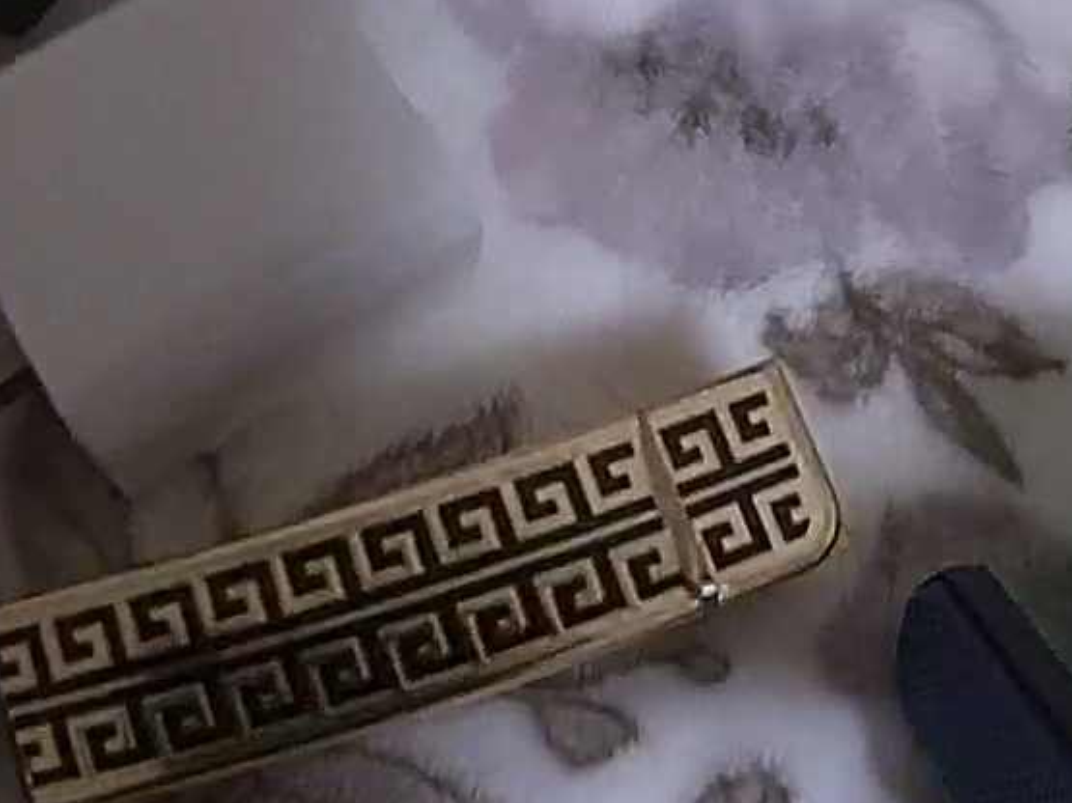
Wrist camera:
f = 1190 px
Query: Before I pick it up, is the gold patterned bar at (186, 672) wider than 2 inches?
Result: No.
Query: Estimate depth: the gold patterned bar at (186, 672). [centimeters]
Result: 9.9 centimeters.
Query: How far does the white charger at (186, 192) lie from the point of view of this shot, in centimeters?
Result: 10.5 centimeters.
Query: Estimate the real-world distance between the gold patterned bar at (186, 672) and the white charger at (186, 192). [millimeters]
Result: 43 millimeters.
